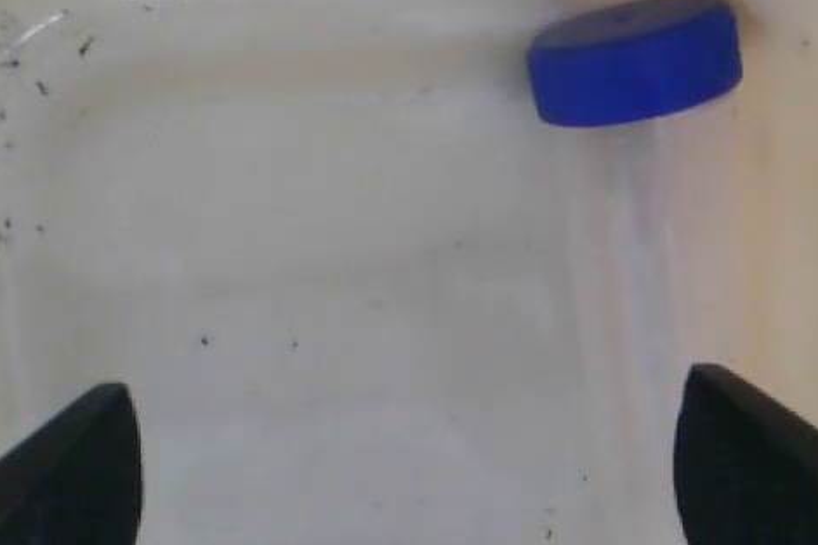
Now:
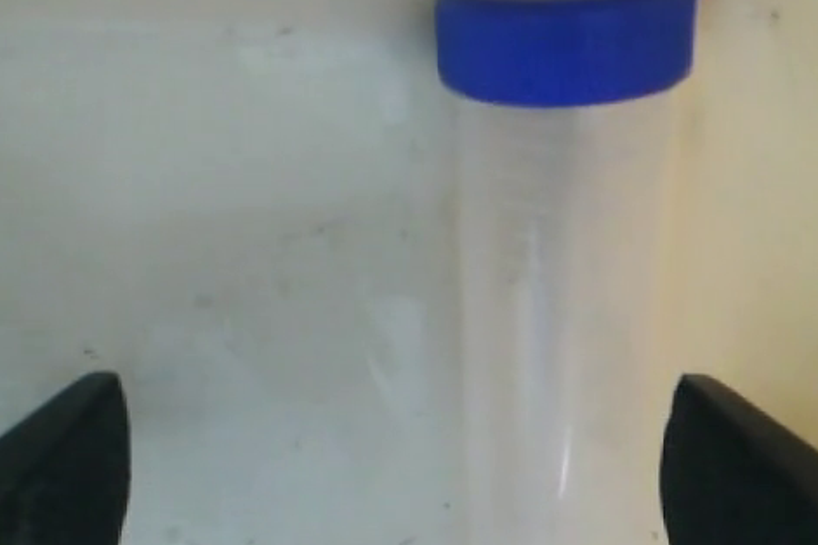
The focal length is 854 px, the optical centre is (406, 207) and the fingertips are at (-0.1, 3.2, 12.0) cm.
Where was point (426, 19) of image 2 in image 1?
[522, 69]
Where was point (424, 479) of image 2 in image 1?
[566, 455]
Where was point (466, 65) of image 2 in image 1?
[555, 100]
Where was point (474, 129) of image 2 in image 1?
[569, 150]
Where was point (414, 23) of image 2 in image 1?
[516, 73]
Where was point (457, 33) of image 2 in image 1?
[545, 77]
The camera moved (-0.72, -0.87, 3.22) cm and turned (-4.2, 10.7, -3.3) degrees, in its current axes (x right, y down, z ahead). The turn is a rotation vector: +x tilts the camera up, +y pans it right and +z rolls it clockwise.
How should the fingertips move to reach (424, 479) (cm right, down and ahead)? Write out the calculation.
In image 1: (566, 455)
Lens distortion: small
Corrected for the turn = (566, 455) rotated by (4.2, -10.7, 3.3) degrees = (391, 389)
Disparity in y = 389 − 479 = -90 px
Pixels from centre = 389 − 207 = 182 px
Depth = (focal length × move down − pixels from centre × move ahead) / disparity = (854 × (-0.87) − 182 × 3.22) / (-90) = (-742.98 − 586.04) / (-90) = -1329.02 / (-90) = 14.8 cm
Right of the camera = (x − centre x) × depth / focal length = (424 − 406) × 14.8 / 854 = 0.3 cm
Down from the camera = (y − centre y) × depth / focal length = (479 − 207) × 14.8 / 854 = 4.7 cm
Offset = (right, down, depth) − fingertips = (0.3, 4.7, 14.8) − (-0.1, 3.2, 12.0) = (0.4, 1.5, 2.8) cm
If I closed now, would that point be between the fingertips? no
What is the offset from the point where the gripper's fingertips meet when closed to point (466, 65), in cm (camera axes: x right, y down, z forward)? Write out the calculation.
In image 1: (555, 100)
Lens distortion: small
Corrected for the turn = (555, 100) rotated by (4.2, -10.7, 3.3) degrees = (402, 42)
Disparity in x = 402 − 466 = -64 px
Pixels from centre = 402 − 406 = -4 px
Depth = (focal length × move right − pixels from centre × move ahead) / disparity = (854 × (-0.72) − (-4) × 3.22) / (-64) = (-614.88 − (-12.88)) / (-64) = -602 / (-64) = 9.4 cm
Right of the camera = (x − centre x) × depth / focal length = (466 − 406) × 9.4 / 854 = 0.7 cm
Down from the camera = (y − centre y) × depth / focal length = (65 − 207) × 9.4 / 854 = -1.6 cm
Offset = (right, down, depth) − fingertips = (0.7, -1.6, 9.4) − (-0.1, 3.2, 12.0) = (0.8, -4.8, -2.6) cm
If I closed now, would that point be between the fingertips? no
